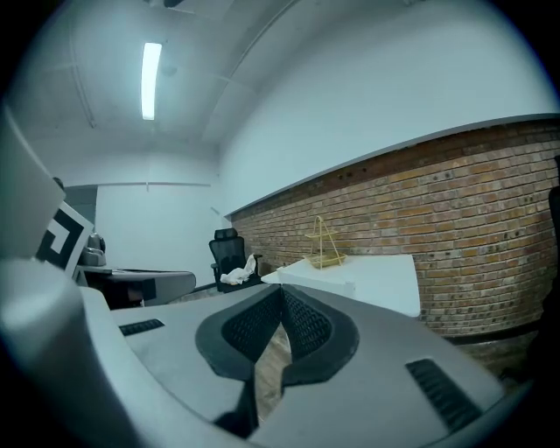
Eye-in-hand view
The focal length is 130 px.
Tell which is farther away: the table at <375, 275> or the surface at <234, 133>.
the surface at <234, 133>
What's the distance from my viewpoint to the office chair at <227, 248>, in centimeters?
approximately 179.6 cm
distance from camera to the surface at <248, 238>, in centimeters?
approximately 213.9 cm
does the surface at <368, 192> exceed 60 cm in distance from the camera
yes
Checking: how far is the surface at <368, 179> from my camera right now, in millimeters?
approximately 808 mm
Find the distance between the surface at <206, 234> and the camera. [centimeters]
approximately 237.2 cm
